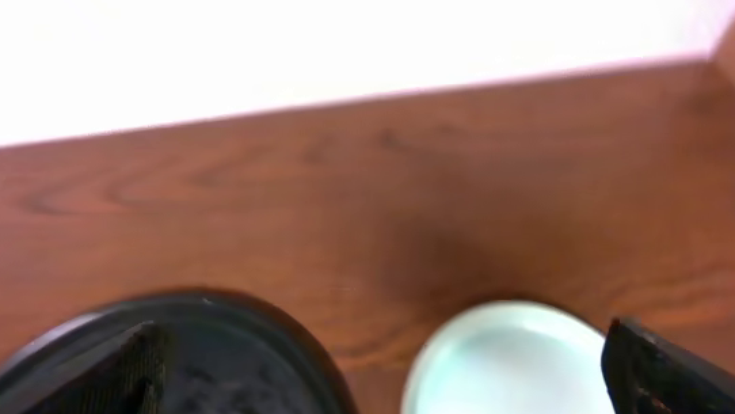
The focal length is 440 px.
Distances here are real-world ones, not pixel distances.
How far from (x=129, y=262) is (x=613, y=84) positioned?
0.628m

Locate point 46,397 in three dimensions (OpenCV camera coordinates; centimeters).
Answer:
(-4.7, 2.8, 6.5)

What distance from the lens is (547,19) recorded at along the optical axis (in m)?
0.519

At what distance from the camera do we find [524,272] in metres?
0.425

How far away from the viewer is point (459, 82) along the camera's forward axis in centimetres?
57.8

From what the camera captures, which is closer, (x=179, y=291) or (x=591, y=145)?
(x=179, y=291)

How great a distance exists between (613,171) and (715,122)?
0.164 m

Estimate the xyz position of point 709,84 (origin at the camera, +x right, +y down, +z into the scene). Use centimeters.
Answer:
(45.2, -16.1, 56.1)

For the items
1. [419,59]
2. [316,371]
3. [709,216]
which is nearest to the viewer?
[316,371]

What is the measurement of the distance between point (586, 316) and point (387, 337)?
18.2 centimetres

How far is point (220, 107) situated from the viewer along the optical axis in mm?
564

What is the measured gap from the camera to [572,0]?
502 millimetres

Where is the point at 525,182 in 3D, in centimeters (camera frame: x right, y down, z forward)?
(17.7, -2.7, 48.9)

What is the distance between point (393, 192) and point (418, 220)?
0.153 ft

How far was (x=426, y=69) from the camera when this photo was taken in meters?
0.555

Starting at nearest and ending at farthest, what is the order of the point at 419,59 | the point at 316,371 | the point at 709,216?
the point at 316,371 < the point at 709,216 < the point at 419,59

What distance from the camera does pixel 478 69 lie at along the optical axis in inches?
22.26

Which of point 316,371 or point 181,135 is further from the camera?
point 181,135

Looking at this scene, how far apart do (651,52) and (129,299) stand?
69.8cm

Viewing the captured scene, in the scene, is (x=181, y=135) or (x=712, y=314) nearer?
(x=712, y=314)

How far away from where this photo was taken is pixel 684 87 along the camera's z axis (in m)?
0.561

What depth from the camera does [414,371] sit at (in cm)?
35.1

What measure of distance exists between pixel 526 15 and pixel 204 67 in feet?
1.265
